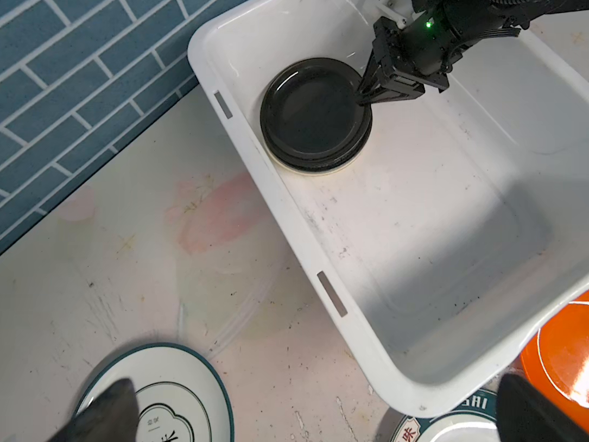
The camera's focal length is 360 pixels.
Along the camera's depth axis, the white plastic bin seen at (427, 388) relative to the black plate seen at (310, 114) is closer.
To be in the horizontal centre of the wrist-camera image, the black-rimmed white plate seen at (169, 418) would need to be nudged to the right.
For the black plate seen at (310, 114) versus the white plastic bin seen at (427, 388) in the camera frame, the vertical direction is up.
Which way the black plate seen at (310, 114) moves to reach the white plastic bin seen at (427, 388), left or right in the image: right.
